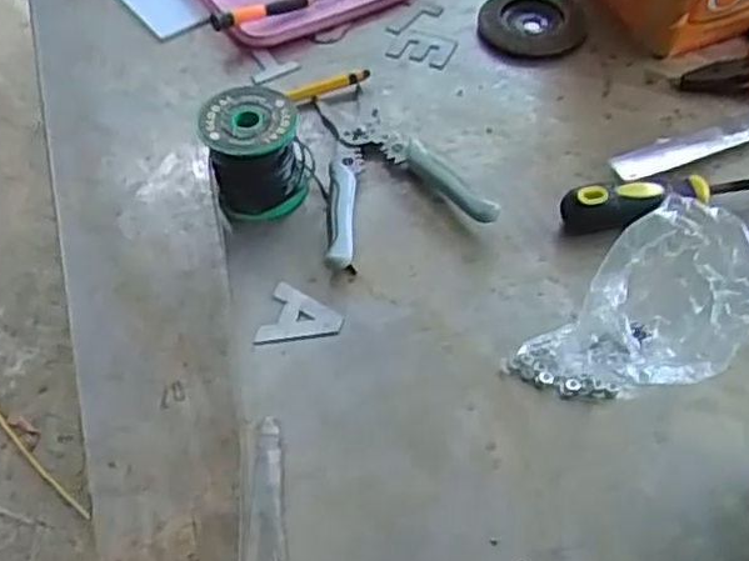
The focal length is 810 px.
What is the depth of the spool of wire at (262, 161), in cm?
58.9
